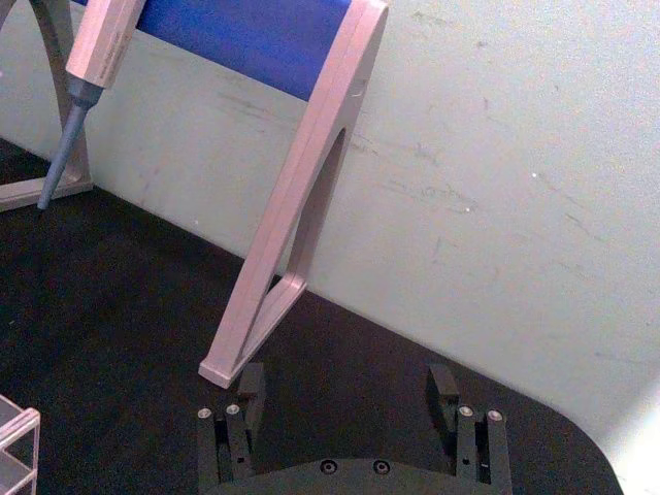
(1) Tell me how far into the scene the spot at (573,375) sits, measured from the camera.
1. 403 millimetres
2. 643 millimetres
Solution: 1. 403 millimetres
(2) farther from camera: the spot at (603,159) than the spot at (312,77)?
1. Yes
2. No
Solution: 1. Yes
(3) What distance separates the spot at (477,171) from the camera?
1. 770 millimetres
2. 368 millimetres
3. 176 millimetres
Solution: 2. 368 millimetres
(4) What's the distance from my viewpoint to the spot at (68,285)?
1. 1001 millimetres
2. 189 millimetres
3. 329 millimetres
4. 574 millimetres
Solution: 3. 329 millimetres
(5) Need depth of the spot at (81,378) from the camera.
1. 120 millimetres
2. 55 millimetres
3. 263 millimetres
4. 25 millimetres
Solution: 3. 263 millimetres
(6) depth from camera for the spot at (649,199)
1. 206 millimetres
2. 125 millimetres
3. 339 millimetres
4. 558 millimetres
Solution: 3. 339 millimetres
